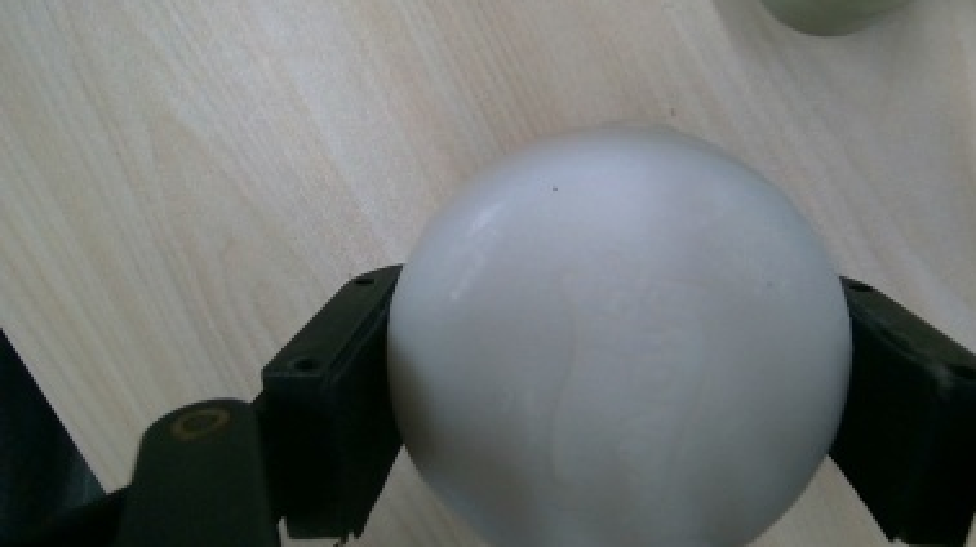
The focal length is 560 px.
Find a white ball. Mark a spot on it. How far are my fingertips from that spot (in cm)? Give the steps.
Where the fingertips would meet: pixel (590, 290), depth ≈ 11.2 cm
White ball: pixel (620, 336), depth ≈ 6.6 cm
Forward = object depth - fingertip depth = 6.6 - 11.2 = -4.6 cm
Right of the fingertips ≈ 0.0 cm
Down from the fingertips ≈ 0.3 cm
Total distance = √(forward² + right² + down²) = √((-4.6)² + 0.0² + 0.3²) = 4.6 cm
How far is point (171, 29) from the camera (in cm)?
14.3
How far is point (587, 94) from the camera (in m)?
0.142
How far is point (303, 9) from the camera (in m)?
0.141
